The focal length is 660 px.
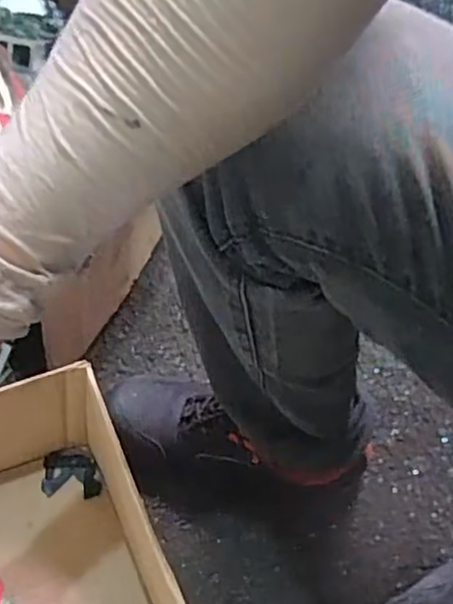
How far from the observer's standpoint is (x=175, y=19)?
267 millimetres

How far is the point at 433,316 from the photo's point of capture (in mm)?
410

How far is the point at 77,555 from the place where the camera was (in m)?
0.63

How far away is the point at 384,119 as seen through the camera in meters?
0.35

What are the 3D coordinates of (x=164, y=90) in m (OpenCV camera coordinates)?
(-0.026, -0.077, 0.273)

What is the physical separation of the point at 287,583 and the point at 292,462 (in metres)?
0.17

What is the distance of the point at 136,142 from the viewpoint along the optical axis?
0.28 meters

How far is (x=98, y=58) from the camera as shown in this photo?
27.3 centimetres

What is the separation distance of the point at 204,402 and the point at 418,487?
281 mm

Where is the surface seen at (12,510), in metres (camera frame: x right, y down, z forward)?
(-0.224, 0.218, 0.640)

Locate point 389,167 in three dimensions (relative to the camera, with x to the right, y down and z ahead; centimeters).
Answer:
(7.6, -6.0, 36.3)

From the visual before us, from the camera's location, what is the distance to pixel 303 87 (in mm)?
303

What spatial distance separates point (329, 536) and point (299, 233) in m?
0.47

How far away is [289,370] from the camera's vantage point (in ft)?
1.66

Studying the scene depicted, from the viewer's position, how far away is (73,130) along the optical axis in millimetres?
271

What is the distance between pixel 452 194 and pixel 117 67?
18.9 centimetres
